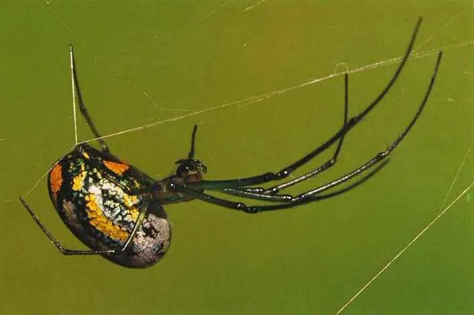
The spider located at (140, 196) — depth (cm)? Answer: Approximately 4.8 cm.
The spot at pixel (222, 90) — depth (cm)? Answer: Approximately 6.2 cm.
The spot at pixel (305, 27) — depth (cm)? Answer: Approximately 6.4 cm.
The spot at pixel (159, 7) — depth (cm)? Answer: Approximately 6.1 cm.
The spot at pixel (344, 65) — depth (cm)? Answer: Approximately 6.4 cm.
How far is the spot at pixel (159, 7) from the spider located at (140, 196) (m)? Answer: roughly 0.018 m
